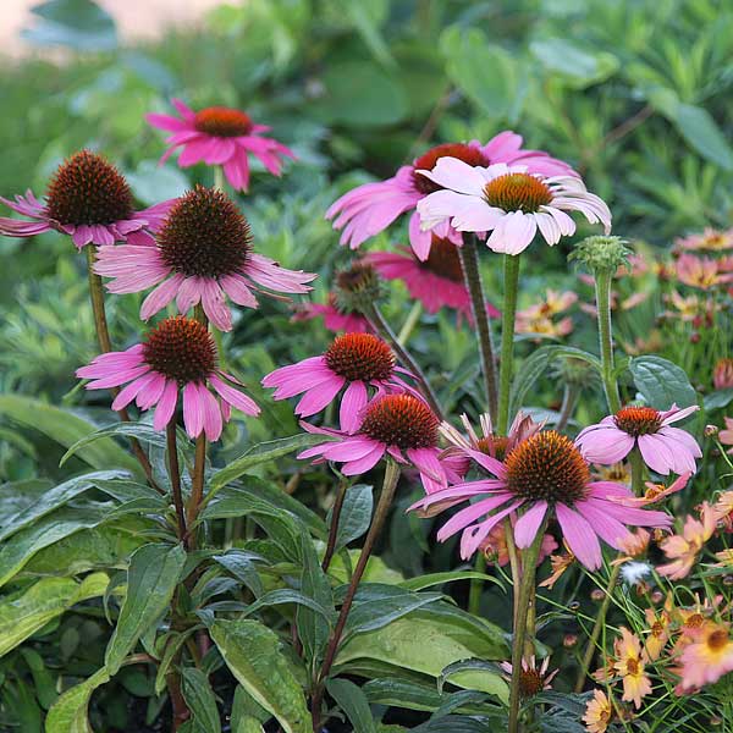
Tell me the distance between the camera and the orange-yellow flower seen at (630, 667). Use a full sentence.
Seen from the camera, the orange-yellow flower seen at (630, 667) lies at a depth of 58.6 cm.
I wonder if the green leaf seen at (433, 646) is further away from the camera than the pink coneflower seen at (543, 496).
yep
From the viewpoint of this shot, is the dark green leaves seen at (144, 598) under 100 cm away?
yep
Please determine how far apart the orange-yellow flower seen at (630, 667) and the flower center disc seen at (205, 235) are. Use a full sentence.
The direct distance between the orange-yellow flower seen at (630, 667) and the flower center disc seen at (205, 235) works out to 23.1 cm.
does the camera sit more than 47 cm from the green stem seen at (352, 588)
yep
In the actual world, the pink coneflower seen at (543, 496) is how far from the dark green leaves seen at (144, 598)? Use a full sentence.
The pink coneflower seen at (543, 496) and the dark green leaves seen at (144, 598) are 15.3 cm apart.
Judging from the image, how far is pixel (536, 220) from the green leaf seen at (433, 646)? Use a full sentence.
A straight line from pixel (536, 220) to the green leaf seen at (433, 646) would be 18.7 cm long.
